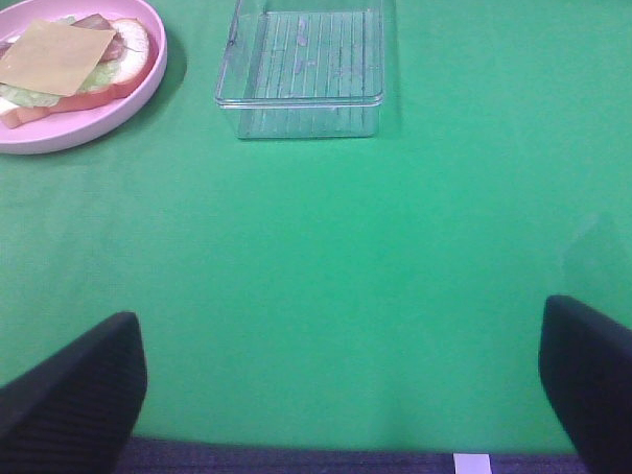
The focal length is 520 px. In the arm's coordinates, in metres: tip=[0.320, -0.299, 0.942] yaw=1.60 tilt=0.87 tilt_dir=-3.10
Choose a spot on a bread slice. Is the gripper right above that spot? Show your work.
Bread slice: pixel (136, 62)
Spot straight below the gripper: (331, 433)
Error right in the image: about -0.175 m
Error up in the image: about 0.310 m
Image right, in the arm's axes = (cos(yaw), sin(yaw)) = (cos(1.60), sin(1.60)) = (-0.029, 1.000)
Image up, in the arm's axes = (-sin(yaw), cos(yaw)) = (-1.000, -0.029)
Move = error right * image right + error up * image up = -0.175 * (-0.029, 1.000) + 0.310 * (-1.000, -0.029) = (-0.305, -0.184) m
Goal = tip + move = (0.320, -0.299) + (-0.305, -0.184) = (0.015, -0.483) m
Distance to move = sqrt((-0.305)^2 + (-0.184)^2) = 0.356 m
Lined up (within 0.02 m)? 0.356 >= 0.02, so no
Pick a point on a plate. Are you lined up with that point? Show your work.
Plate: pixel (64, 129)
Spot straight below the gripper: (331, 433)
Error right in the image: about -0.231 m
Error up in the image: about 0.247 m
Image right, in the arm's axes = (cos(yaw), sin(yaw)) = (cos(1.60), sin(1.60)) = (-0.029, 1.000)
Image up, in the arm's axes = (-sin(yaw), cos(yaw)) = (-1.000, -0.029)
Move = error right * image right + error up * image up = -0.231 * (-0.029, 1.000) + 0.247 * (-1.000, -0.029) = (-0.240, -0.238) m
Goal = tip + move = (0.320, -0.299) + (-0.240, -0.238) = (0.080, -0.537) m
Distance to move = sqrt((-0.240)^2 + (-0.238)^2) = 0.338 m
Lined up (within 0.02 m)? 0.338 >= 0.02, so no
